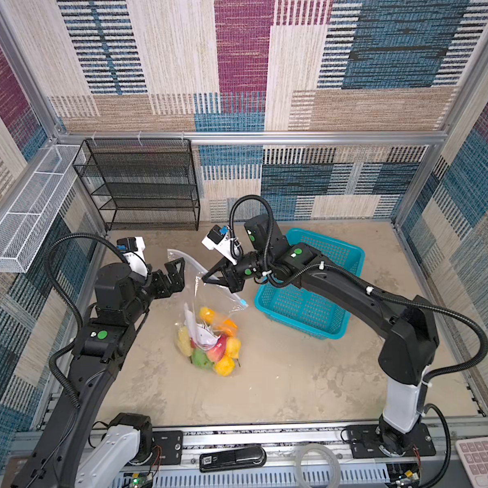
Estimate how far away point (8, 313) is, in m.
0.759
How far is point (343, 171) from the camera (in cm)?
109.9
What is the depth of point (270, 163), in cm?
106.8
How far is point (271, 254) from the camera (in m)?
0.633
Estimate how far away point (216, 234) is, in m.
0.667
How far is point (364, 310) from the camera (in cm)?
52.3
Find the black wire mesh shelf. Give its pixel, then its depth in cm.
(127, 179), 110.3 cm
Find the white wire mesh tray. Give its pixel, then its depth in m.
(15, 240), 0.724 m
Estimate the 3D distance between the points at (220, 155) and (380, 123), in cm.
51.2
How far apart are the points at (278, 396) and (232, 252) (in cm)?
43.4
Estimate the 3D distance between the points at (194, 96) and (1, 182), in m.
0.539
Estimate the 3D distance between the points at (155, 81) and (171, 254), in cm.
47.3
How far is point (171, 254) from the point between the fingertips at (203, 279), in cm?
11.9
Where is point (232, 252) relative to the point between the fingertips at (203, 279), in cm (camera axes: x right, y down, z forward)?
7.3, -6.6, -7.2
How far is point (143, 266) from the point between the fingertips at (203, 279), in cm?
14.5
